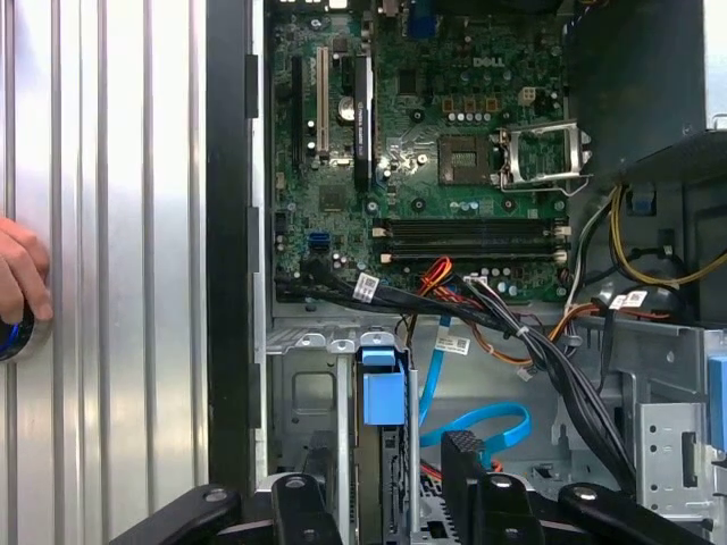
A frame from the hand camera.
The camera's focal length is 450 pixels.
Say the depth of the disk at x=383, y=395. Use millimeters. 233 millimeters
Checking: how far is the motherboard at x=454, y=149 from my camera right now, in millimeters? 376 millimeters
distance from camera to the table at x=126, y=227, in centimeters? 39.0 centimeters
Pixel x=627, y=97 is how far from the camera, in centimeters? 30.6 centimeters
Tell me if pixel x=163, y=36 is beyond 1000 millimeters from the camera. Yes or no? no
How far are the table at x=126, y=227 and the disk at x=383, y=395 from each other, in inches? 11.3 inches
